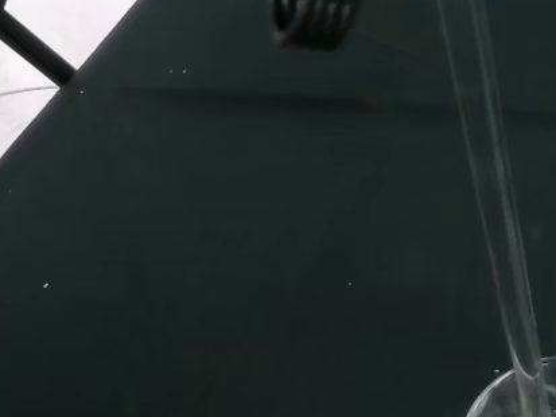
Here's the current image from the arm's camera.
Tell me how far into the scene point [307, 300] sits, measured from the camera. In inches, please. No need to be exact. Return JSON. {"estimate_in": 16}
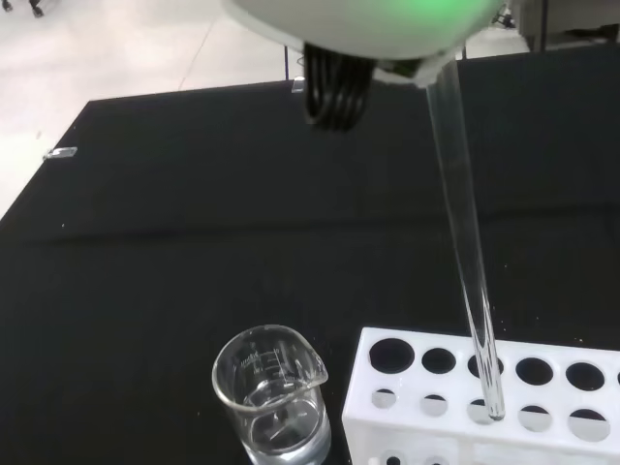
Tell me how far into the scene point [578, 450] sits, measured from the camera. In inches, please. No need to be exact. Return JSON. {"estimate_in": 13}
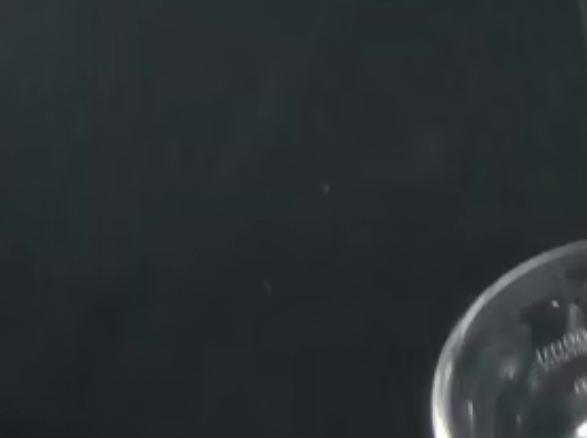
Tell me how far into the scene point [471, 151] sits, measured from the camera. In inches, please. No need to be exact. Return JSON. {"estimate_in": 16}
